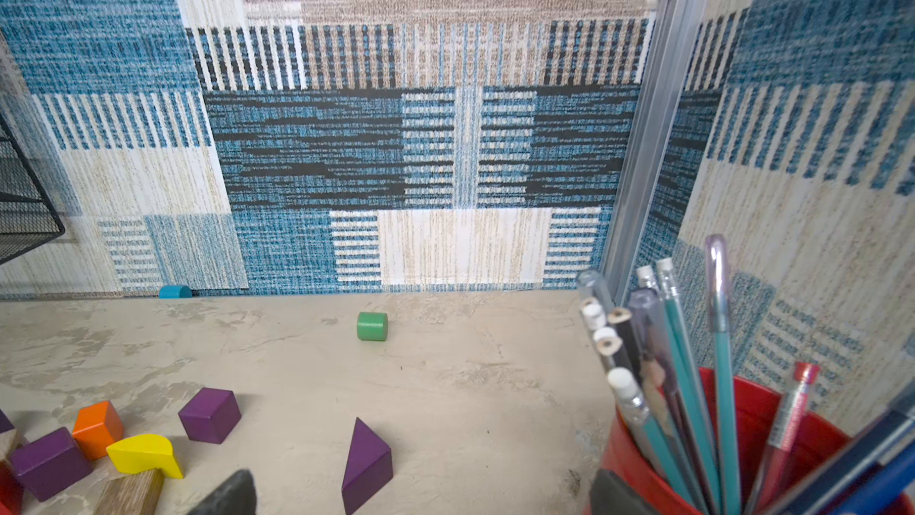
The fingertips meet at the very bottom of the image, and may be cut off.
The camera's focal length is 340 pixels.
Operator: What's the z-distance of the purple cube from the camera? A rough figure will do.
Robot: 270 millimeters.
Operator: How much farther forward along the tool axis is the purple triangular wedge than the fingertips? A rough figure will do.
Robot: 95 millimeters.
Operator: Do you need to move left to be aligned with the purple triangular wedge? Reply YES or NO.
Robot: YES.
